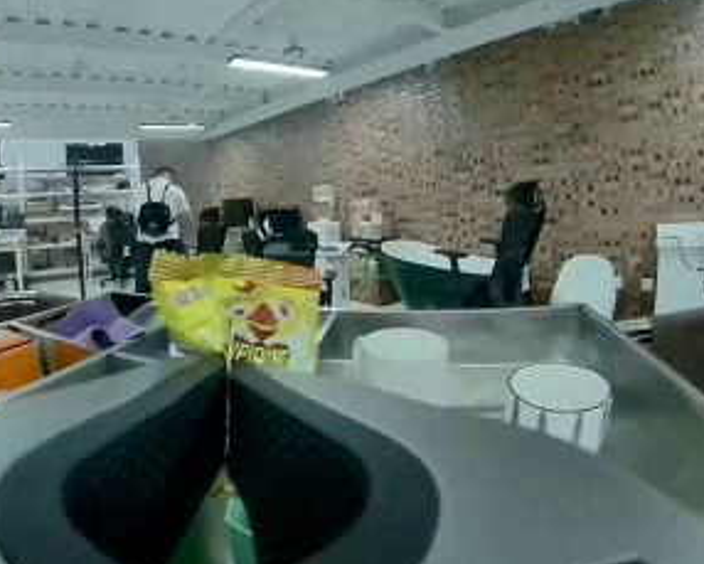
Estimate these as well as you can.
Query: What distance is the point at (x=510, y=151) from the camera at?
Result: 3.15 m.
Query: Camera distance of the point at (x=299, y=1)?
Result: 2.49 m.
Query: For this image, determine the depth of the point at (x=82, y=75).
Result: 3.00 m.
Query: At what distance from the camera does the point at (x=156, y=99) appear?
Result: 3.76 m.
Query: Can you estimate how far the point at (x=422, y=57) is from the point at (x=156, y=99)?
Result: 3.22 m.
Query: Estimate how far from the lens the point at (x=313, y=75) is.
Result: 3.38 m.
